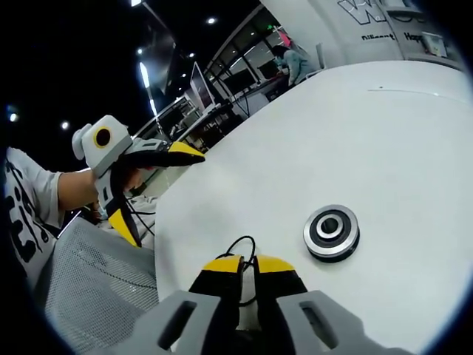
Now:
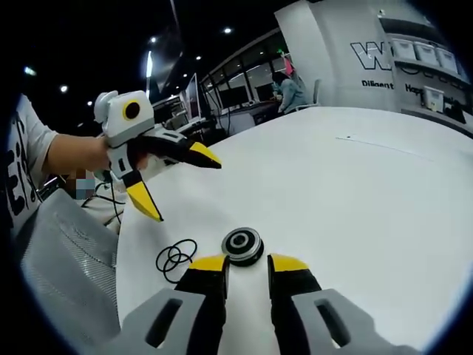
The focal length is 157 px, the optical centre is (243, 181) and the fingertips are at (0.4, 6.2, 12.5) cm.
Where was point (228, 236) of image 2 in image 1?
[313, 222]
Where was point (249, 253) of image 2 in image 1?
[346, 244]
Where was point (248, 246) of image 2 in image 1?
[343, 235]
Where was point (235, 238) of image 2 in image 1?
[322, 224]
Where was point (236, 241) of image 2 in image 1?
[325, 228]
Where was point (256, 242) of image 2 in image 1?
[352, 229]
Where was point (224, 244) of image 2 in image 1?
[306, 233]
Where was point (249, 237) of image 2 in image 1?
[343, 221]
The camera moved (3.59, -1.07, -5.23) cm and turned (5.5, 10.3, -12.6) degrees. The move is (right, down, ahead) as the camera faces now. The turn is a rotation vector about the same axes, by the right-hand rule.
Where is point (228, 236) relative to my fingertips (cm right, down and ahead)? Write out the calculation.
Same point in image 1: (313, 222)
Lens distortion: too large to triangulate
Depth by eye ≈ 16.4 cm
Right of the camera ≈ -1.7 cm
Down from the camera ≈ 6.0 cm
Offset = (right, down, depth) - fingertips = (-1.7, 6.0, 16.4) - (0.4, 6.2, 12.5) = (-2.1, -0.2, 3.9) cm
Would the fingertips close on that exact spot? no
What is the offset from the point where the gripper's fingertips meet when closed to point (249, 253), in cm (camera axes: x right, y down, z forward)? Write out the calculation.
Same point in image 1: (346, 244)
Lens distortion: too large to triangulate
Depth by eye ≈ 13.8 cm
Right of the camera ≈ 0.5 cm
Down from the camera ≈ 6.8 cm
Offset = (right, down, depth) - fingertips = (0.5, 6.8, 13.8) - (0.4, 6.2, 12.5) = (0.1, 0.6, 1.3) cm
Would the fingertips close on that exact spot? maybe
